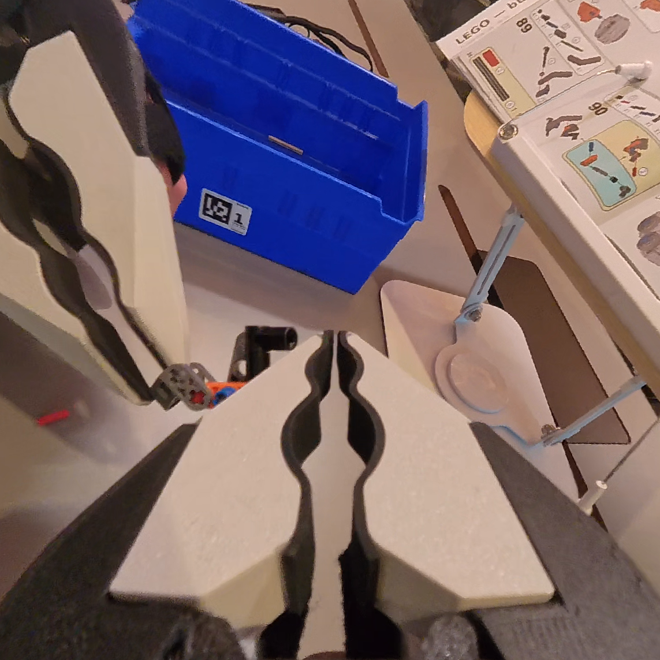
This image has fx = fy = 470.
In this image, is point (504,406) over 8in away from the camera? yep
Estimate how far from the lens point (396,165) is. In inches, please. 19.4
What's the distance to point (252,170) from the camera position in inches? 13.9
